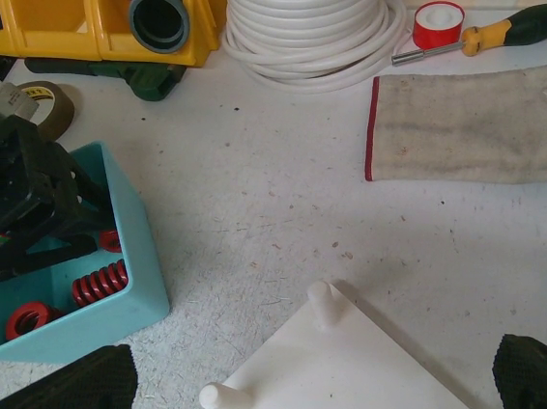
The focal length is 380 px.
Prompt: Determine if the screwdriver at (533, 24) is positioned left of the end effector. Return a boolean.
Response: false

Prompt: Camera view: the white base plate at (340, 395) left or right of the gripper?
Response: Right for the white base plate.

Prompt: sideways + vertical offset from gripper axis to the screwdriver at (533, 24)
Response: To center the screwdriver at (533, 24) on the tool axis, the gripper moves 219 millimeters right and 89 millimeters up.

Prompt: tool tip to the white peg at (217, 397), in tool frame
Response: Go 47 millimeters left, 94 millimeters down and 63 millimeters forward.

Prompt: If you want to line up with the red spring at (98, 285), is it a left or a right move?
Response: My answer: left.

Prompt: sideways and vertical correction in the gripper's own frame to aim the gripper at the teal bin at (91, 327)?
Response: To center the teal bin at (91, 327) on the tool axis, the gripper moves 148 millimeters left and 100 millimeters down.

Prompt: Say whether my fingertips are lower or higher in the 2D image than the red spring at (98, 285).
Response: The fingertips are lower in the 2D image.

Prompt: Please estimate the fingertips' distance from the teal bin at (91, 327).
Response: My estimate: 217 millimeters.

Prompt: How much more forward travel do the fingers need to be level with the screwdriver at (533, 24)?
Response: Around 352 millimeters forward.

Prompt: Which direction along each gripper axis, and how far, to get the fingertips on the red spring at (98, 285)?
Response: In the gripper's frame, the offset from the fingertips to the red spring at (98, 285) is 162 millimeters left, 93 millimeters down and 162 millimeters forward.

